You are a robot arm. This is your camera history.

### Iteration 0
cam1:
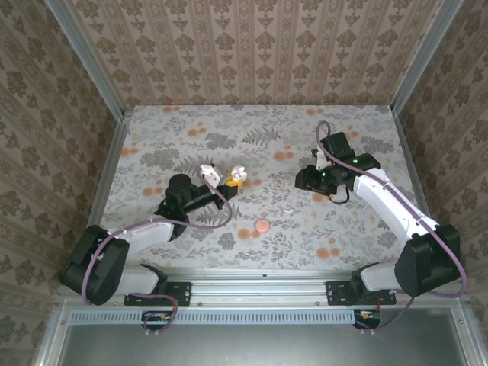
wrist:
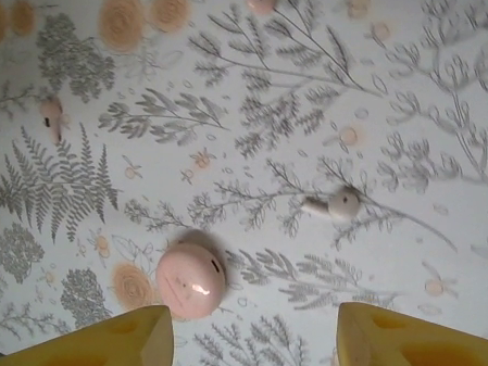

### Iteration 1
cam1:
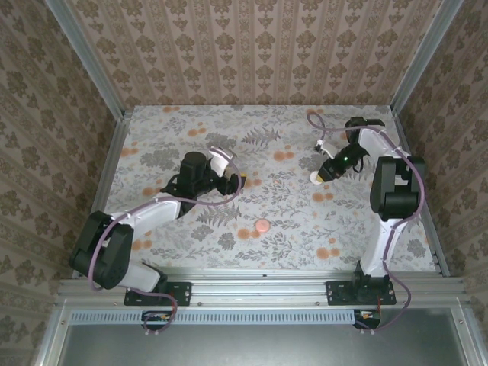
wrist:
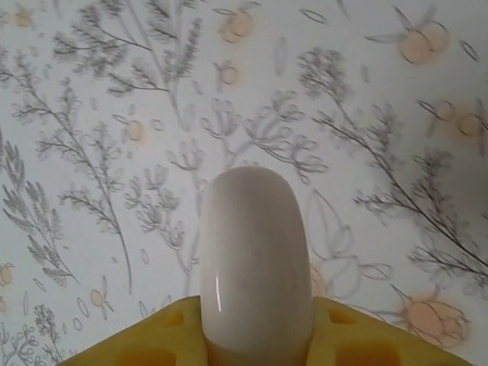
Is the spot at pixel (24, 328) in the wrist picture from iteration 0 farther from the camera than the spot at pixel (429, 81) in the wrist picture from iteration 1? Yes.
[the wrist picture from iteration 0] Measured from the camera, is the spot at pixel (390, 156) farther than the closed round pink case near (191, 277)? No.
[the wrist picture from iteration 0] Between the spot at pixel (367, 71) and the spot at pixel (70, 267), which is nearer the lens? The spot at pixel (367, 71).
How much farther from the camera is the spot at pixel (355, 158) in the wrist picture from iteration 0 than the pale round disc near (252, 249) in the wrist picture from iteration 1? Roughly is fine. 6 in.
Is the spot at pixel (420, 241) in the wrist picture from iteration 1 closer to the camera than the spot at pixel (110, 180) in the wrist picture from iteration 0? Yes.
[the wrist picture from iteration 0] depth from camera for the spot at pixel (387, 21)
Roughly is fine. 8 in.
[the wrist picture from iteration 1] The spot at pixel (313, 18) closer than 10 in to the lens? Yes.
